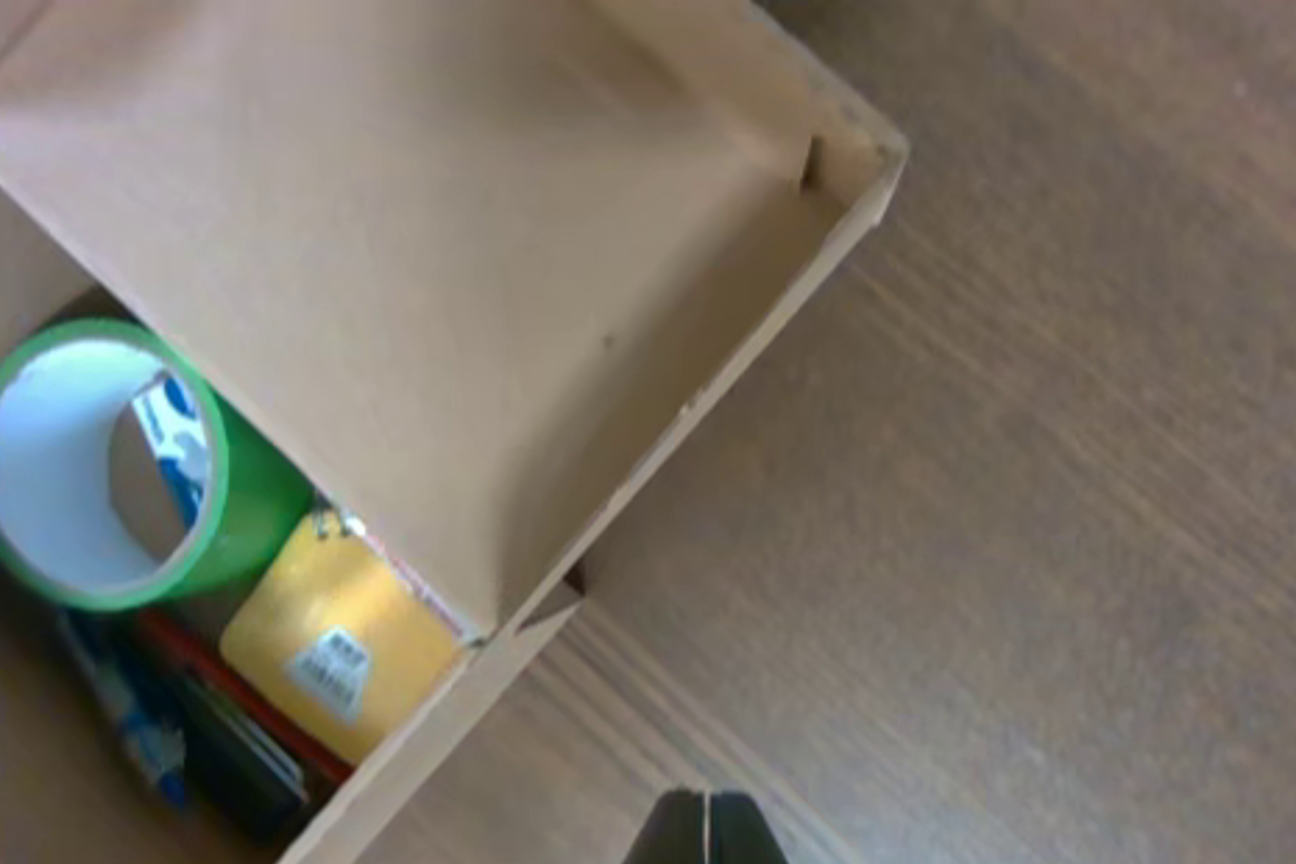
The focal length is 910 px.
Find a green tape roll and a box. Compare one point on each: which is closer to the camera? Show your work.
Green tape roll: pixel (65, 386), depth ≈ 29.6 cm
Box: pixel (475, 221), depth ≈ 21.7 cm
Depths: 21.7 < 29.6
Closer: box
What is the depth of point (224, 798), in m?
0.30
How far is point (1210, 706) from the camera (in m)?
0.29
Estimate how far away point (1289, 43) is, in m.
0.28
